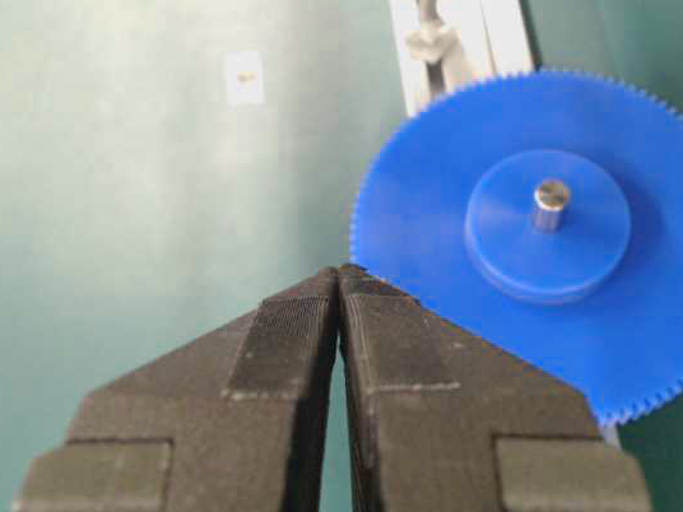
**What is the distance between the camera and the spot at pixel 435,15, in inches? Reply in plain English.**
The distance between the lens and the spot at pixel 435,15 is 15.5 inches.

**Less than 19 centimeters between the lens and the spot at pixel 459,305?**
nope

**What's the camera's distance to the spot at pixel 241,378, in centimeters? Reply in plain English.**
The spot at pixel 241,378 sits 8.9 centimeters from the camera.

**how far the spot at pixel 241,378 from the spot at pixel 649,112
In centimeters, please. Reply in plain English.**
The spot at pixel 649,112 lies at a distance from the spot at pixel 241,378 of about 28.0 centimeters.

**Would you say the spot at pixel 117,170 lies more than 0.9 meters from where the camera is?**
nope

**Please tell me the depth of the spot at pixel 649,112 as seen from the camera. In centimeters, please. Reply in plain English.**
The z-distance from the camera to the spot at pixel 649,112 is 32.6 centimeters.

